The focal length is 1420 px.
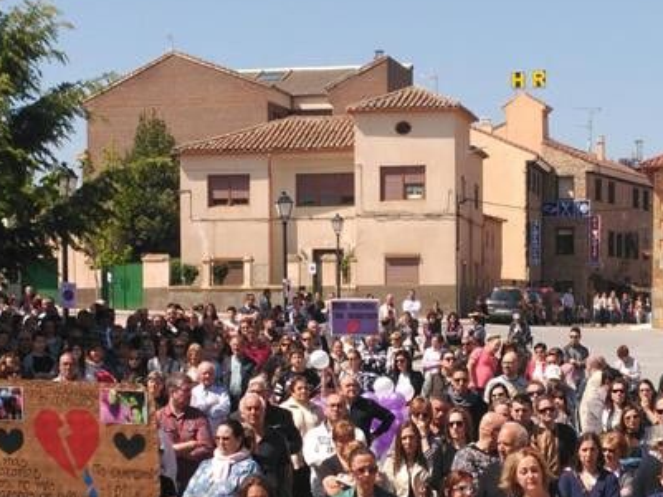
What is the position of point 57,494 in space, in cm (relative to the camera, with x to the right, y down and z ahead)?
(-181, 162, 929)

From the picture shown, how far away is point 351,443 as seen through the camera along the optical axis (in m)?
11.1

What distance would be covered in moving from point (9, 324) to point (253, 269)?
40422 millimetres

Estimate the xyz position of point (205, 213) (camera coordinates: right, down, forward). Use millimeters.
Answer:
(-5686, -1558, 64484)

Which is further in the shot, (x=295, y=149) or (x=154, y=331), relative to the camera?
(x=295, y=149)

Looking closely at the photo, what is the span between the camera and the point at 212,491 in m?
9.83

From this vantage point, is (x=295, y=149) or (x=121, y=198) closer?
(x=121, y=198)

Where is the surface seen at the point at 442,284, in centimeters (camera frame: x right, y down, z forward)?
(477, 157, 6101)

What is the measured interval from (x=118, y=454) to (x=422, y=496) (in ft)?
8.45

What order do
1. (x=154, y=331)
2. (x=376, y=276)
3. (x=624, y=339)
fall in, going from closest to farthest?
1. (x=154, y=331)
2. (x=624, y=339)
3. (x=376, y=276)

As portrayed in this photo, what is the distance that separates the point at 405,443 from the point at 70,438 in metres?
2.93

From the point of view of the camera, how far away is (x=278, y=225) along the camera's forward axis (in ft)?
209

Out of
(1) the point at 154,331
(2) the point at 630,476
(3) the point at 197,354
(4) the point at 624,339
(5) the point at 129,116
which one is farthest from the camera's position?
(5) the point at 129,116

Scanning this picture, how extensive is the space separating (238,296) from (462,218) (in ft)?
35.3

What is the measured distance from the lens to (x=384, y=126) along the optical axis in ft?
200

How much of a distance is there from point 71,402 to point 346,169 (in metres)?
54.8

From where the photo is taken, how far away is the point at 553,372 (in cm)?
1802

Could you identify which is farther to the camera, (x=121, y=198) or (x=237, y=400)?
(x=121, y=198)

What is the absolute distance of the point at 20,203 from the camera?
24.4m

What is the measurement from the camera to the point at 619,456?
36.7 ft

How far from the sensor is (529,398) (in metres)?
13.1

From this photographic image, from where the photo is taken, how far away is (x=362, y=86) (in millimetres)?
77953

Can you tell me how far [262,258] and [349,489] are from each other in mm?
54149
